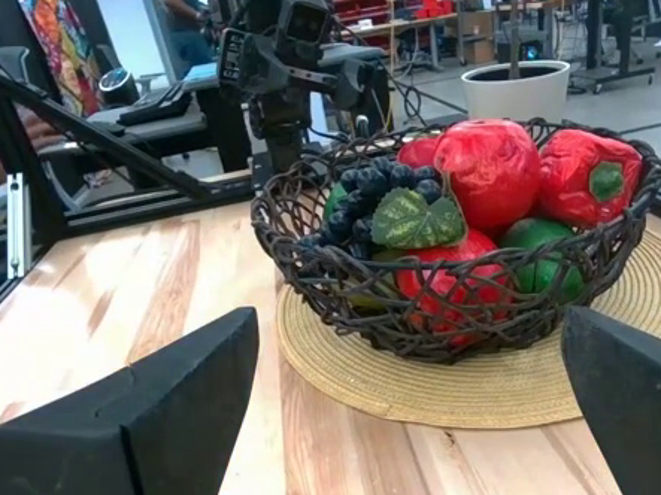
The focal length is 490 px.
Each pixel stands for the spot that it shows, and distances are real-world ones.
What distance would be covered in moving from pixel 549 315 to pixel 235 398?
0.829ft

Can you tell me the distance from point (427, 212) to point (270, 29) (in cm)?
41.1

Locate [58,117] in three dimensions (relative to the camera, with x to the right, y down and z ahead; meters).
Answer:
(-0.365, -0.177, 0.675)

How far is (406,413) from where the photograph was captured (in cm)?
30.6

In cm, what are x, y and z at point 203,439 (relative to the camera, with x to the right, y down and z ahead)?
(-2.1, 3.2, 8.2)

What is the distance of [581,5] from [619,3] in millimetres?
336

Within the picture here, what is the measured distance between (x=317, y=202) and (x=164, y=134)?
34.09 inches

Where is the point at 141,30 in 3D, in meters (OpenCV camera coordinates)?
(-1.695, -1.954, 4.434)

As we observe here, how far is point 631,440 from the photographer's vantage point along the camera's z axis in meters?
0.077

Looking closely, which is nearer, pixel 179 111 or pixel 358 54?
pixel 358 54

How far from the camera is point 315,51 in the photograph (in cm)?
57.4

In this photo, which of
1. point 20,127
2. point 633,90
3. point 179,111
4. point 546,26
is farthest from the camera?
point 546,26

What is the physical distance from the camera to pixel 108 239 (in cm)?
71.7

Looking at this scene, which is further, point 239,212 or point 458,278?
point 239,212

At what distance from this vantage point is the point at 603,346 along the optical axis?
8.4 centimetres

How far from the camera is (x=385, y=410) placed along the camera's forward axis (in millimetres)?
311

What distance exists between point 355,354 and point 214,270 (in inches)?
9.46

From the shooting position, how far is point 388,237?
30.5cm

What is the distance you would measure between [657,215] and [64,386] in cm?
58.2

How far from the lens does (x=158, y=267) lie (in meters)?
0.588

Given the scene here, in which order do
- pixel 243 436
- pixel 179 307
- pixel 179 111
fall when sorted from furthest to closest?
pixel 179 111, pixel 179 307, pixel 243 436

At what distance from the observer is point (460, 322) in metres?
0.293

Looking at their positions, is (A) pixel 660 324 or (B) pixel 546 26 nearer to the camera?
(A) pixel 660 324
